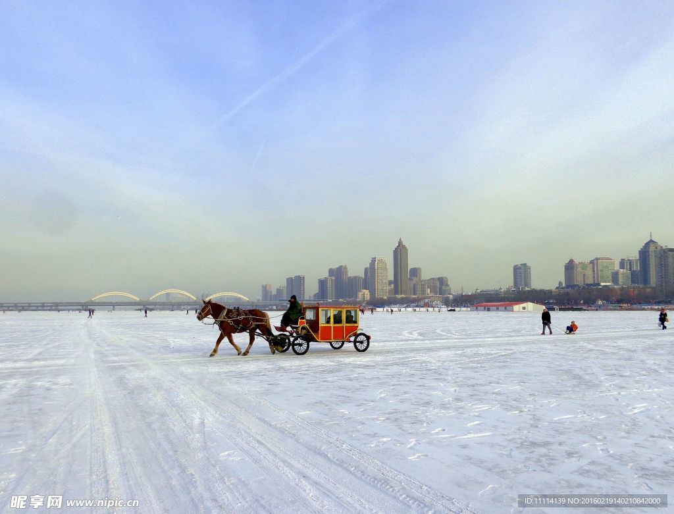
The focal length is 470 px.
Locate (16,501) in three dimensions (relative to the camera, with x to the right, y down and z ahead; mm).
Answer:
(-3055, 2330, 4512)

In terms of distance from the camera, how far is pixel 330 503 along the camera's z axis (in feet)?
14.5

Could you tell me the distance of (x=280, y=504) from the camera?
4426mm

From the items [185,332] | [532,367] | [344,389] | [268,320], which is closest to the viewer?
[344,389]

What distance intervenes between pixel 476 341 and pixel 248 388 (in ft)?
52.6

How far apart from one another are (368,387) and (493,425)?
11.8 feet

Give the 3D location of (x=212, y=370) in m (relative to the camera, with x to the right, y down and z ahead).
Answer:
(-3.48, 3.18, 13.27)

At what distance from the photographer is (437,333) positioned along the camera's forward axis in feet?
99.8

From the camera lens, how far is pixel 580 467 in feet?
17.6

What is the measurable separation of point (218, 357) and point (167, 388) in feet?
21.4

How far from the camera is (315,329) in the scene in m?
17.5

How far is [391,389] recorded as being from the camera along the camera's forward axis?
10.1 metres

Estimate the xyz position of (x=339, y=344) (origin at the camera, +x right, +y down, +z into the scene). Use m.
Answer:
(0.13, 3.76, 20.30)

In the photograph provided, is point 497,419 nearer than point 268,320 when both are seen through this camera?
Yes

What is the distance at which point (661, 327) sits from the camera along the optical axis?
117ft

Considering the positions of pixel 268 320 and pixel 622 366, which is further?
pixel 268 320

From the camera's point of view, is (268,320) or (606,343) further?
(606,343)

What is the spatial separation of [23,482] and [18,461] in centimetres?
82

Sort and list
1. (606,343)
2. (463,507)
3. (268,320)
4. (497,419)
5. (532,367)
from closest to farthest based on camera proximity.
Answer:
1. (463,507)
2. (497,419)
3. (532,367)
4. (268,320)
5. (606,343)

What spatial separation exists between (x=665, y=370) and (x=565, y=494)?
1054cm

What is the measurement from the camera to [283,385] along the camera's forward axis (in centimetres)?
1071

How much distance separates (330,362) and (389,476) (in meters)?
10.2

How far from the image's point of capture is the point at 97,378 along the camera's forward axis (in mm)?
11938
